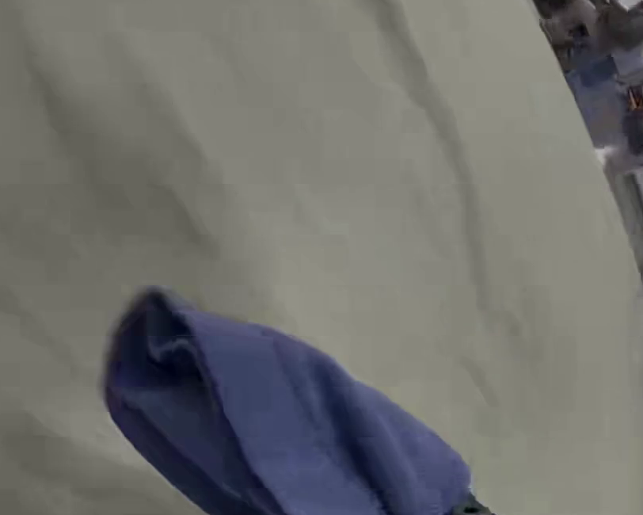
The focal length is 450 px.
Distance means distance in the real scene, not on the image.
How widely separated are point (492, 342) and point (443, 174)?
187 millimetres

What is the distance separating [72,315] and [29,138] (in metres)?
0.093

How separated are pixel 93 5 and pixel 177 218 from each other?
0.490 feet

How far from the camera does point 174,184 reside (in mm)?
252

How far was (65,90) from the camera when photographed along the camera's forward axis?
0.710 feet

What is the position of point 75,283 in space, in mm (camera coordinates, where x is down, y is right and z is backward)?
(11, -121, -203)

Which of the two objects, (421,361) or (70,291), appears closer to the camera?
(70,291)

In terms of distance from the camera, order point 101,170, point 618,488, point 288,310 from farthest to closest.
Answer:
point 618,488, point 288,310, point 101,170

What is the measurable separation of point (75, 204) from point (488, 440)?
0.398 meters

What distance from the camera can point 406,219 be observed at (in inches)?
15.62

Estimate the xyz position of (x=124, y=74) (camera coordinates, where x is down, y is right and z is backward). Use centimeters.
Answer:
(-10.9, -12.0, -24.4)

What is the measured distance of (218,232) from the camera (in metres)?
0.265

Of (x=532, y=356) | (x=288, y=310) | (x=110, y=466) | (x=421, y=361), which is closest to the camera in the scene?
(x=110, y=466)

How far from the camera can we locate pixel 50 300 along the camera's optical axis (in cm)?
19.2

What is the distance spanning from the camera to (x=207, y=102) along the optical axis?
27.9 centimetres

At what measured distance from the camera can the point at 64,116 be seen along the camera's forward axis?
0.215m

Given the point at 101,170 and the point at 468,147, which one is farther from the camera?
the point at 468,147

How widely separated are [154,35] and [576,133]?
45.58 inches

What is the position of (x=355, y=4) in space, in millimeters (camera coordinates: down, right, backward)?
(-267, 26, -431)

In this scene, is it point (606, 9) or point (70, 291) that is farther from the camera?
point (606, 9)

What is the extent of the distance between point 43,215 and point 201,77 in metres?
0.138

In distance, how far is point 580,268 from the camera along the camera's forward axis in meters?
0.746

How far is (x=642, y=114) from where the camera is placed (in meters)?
5.622
